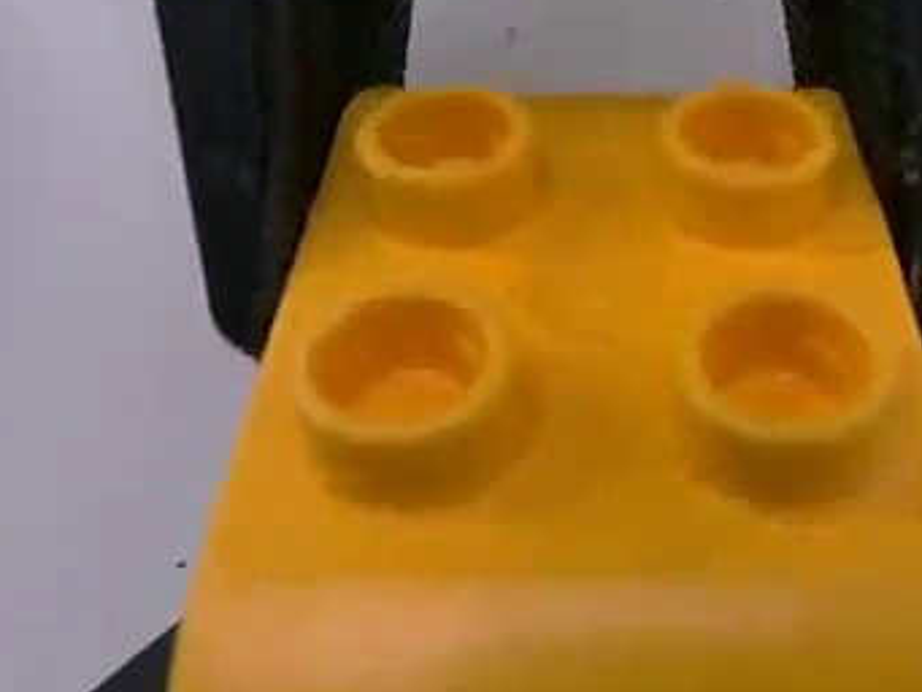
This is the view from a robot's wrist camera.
The distance from the gripper fingertips to the yellow block at (590, 523) is what? In cm, please. 4.2
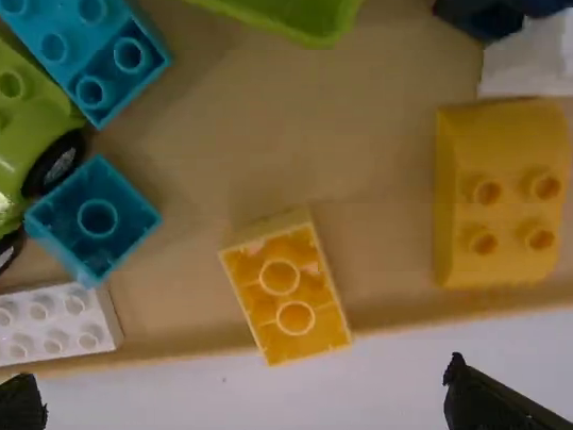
The distance from the gripper fingertips to the small rectangular yellow plastic block at (286, 293) is what? In cm, please. 4.9
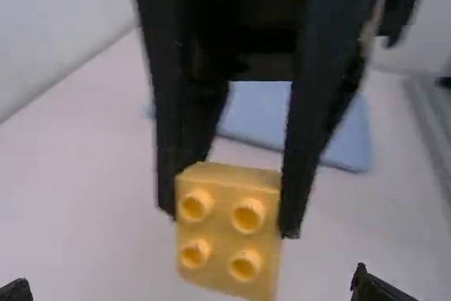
The distance from the gripper fingertips to the yellow block at (220, 237) is what? In cm, please. 1.8
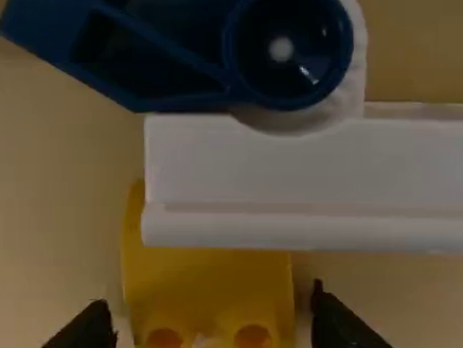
The distance from the gripper fingertips to the yellow studded block at (212, 317) is what? In cm, please. 1.9
